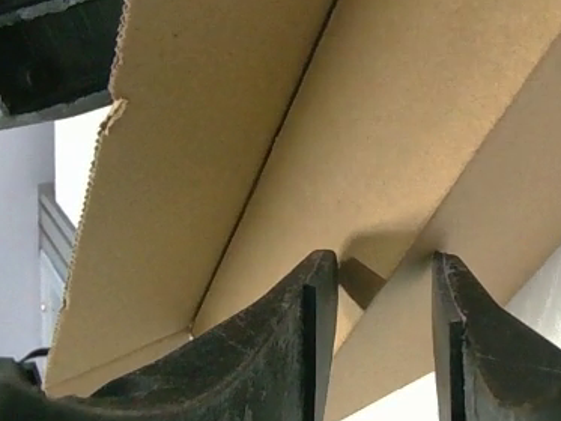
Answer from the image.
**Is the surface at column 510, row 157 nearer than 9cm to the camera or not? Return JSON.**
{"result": false}

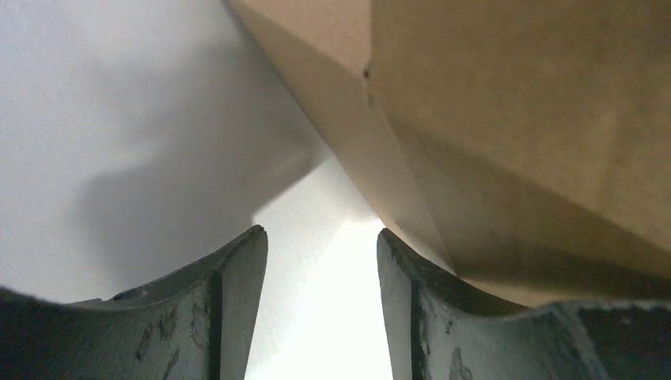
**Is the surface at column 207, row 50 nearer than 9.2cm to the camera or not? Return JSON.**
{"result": false}

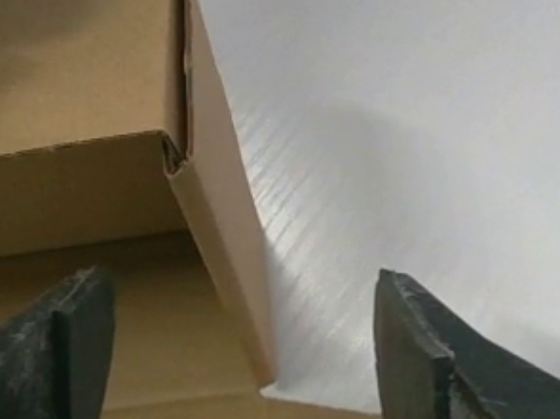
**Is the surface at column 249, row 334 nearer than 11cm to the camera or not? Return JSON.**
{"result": false}

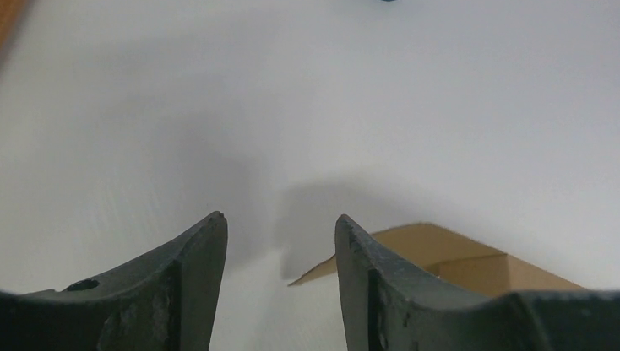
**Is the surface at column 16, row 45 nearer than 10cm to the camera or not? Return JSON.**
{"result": false}

